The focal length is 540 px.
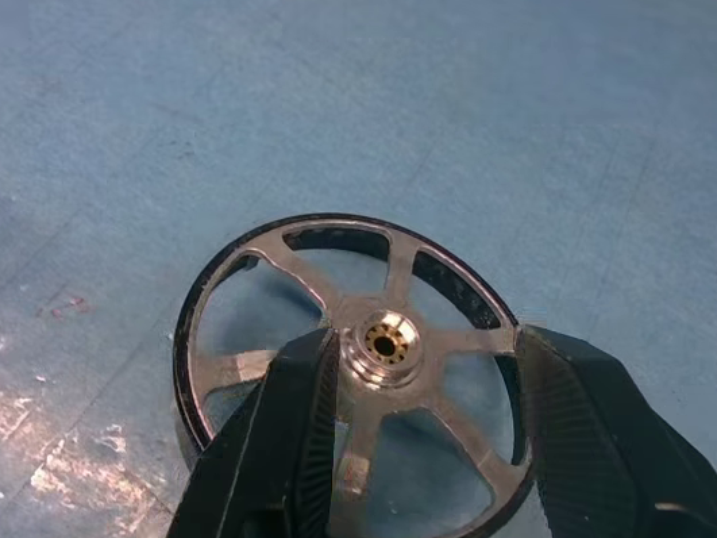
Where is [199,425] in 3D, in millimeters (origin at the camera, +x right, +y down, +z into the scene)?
(-34, 34, 113)

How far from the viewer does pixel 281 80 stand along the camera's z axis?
0.637 ft

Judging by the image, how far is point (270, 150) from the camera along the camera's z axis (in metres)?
0.175

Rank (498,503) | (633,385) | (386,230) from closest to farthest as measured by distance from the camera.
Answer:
(633,385) < (498,503) < (386,230)

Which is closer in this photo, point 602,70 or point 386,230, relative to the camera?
point 386,230

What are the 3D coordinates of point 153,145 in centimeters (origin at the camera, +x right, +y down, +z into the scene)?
(-6.3, -3.8, 16.6)

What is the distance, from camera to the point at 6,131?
0.159m

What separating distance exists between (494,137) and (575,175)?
35 mm

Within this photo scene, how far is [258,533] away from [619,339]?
5.87 inches

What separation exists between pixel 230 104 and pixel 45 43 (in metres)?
0.064

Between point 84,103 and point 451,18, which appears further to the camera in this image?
point 451,18

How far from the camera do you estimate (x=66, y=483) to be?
0.115 meters

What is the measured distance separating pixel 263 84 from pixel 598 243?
133mm

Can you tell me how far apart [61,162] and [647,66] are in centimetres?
25.2

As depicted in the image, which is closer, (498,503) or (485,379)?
(498,503)

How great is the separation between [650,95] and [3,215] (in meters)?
0.257

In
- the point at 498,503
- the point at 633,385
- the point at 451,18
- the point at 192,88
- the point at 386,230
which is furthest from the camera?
the point at 451,18

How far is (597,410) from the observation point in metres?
0.069

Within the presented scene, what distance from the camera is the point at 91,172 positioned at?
6.19 inches

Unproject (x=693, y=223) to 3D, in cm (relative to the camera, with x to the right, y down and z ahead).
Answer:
(13.1, -1.8, 20.5)

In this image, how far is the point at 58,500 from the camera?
0.113 metres

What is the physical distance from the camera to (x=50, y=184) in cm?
15.3

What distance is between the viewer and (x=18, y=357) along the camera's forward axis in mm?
128
